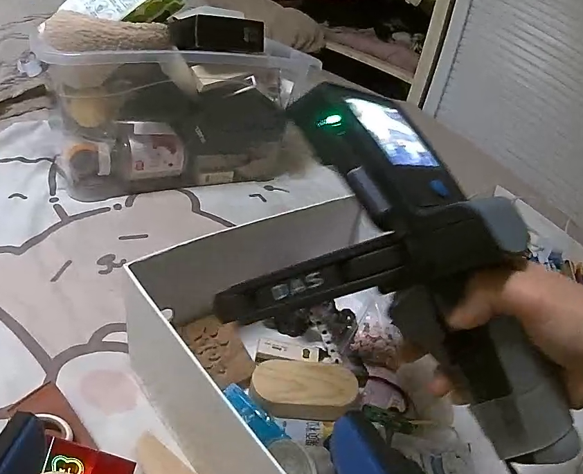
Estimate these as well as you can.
### Work out how far the red pack at 113,470 is from the camera's viewpoint. Measure in centimetres.
21.8 cm

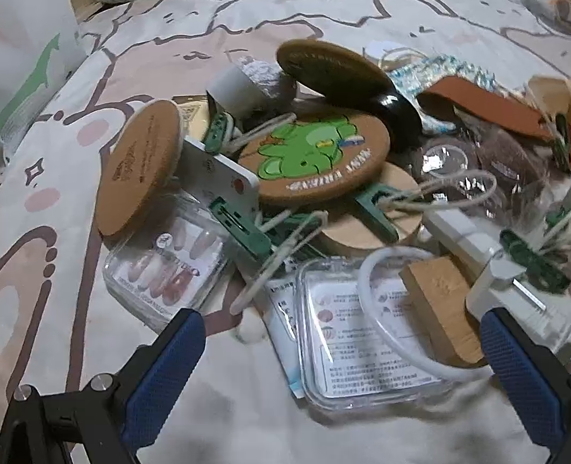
### Work out how far the wooden block at 442,304 is from the camera's viewpoint. Measure in centimetres.
13.4 cm

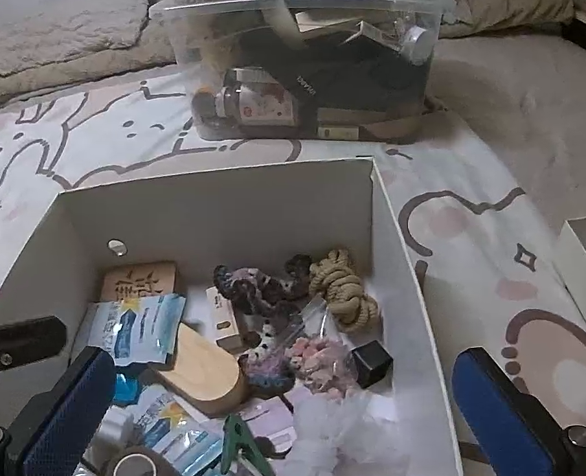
### Work out how far the point at 85,436 is from the camera's viewpoint. Measure in centimetres.
8.1 cm

